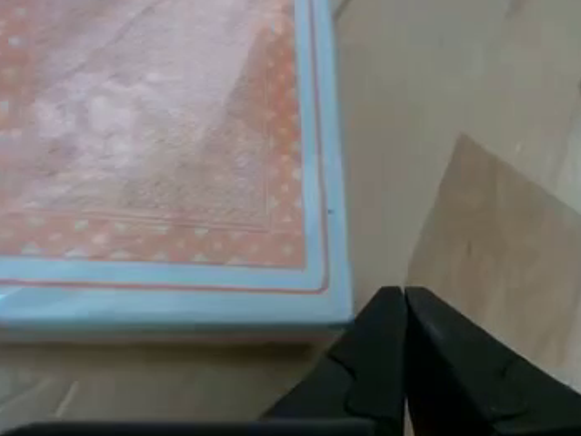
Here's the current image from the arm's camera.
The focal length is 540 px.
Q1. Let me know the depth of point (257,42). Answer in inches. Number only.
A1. 4.0

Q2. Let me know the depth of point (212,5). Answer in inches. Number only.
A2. 4.0

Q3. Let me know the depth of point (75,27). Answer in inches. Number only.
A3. 3.6

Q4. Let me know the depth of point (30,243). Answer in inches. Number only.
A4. 3.1

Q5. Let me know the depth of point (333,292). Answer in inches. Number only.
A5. 3.5

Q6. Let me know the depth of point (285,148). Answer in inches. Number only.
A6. 3.7

